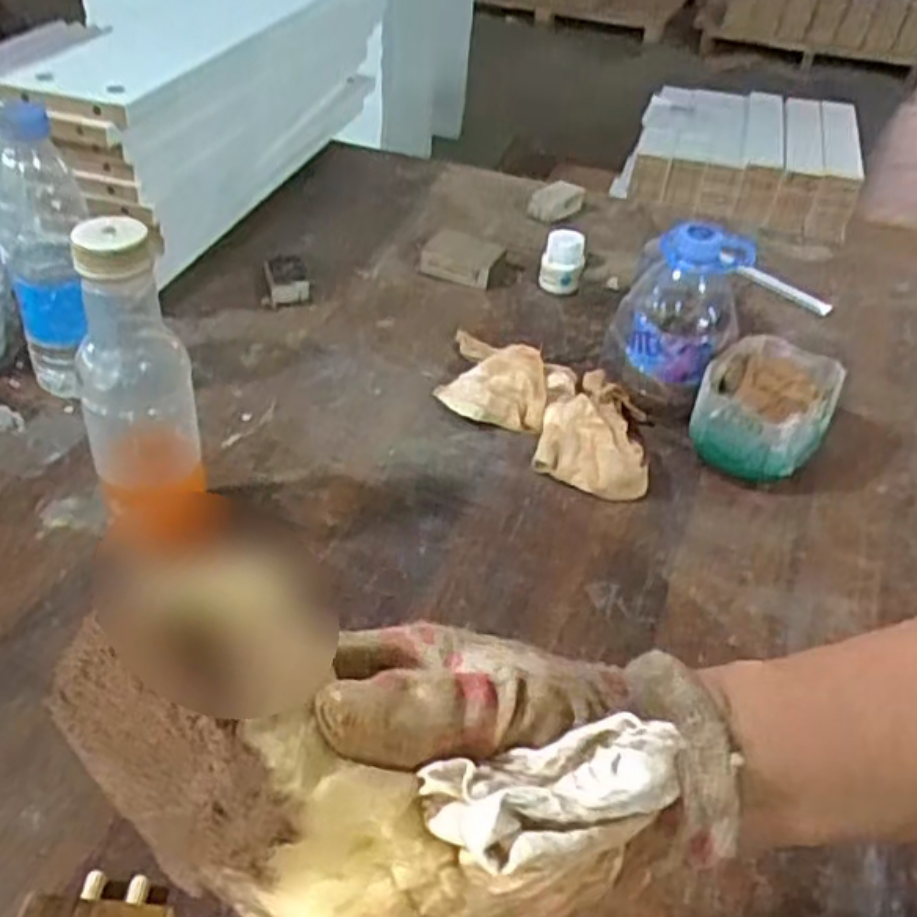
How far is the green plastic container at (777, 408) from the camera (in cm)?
67.0
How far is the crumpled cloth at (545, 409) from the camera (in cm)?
70.2
